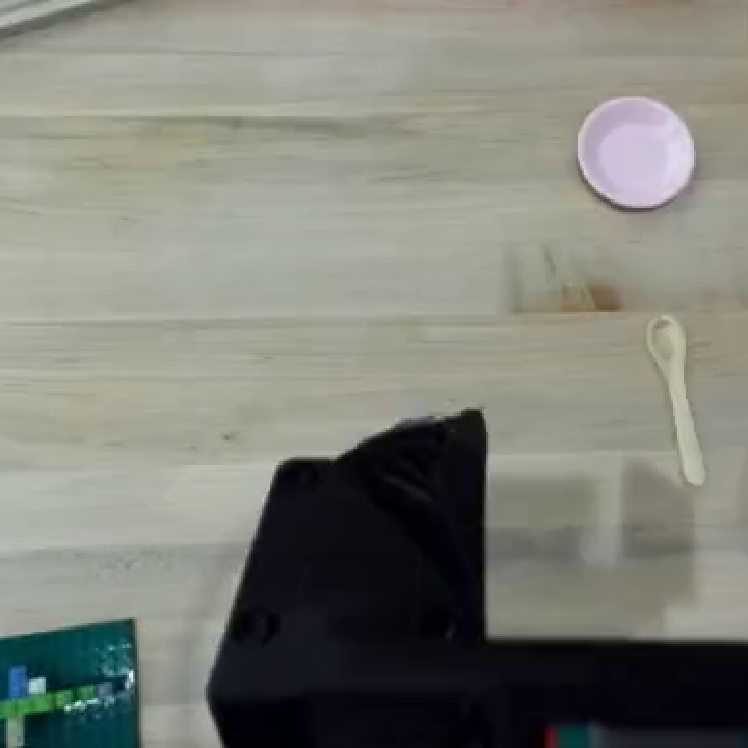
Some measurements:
gripper opening for the pink plate at <634, 142> = 0.08 meters.
